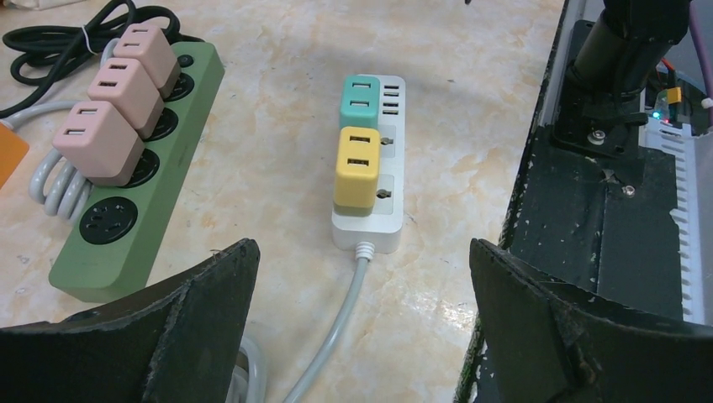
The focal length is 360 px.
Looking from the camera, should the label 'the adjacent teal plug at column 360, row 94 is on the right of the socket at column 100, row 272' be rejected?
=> No.
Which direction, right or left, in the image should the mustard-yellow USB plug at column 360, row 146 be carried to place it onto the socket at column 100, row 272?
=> Left.
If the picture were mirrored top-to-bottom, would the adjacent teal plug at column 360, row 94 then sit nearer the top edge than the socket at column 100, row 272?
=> No.
